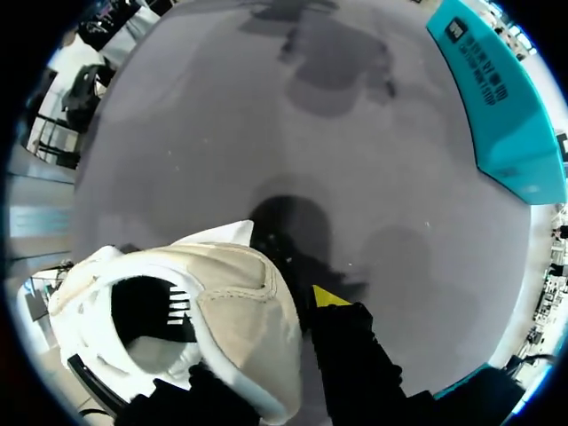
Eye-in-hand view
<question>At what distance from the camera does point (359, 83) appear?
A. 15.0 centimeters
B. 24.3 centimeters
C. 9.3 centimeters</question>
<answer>A</answer>
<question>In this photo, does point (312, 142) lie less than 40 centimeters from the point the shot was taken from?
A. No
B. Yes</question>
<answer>B</answer>
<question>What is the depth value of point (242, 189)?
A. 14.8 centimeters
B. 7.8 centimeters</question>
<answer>A</answer>
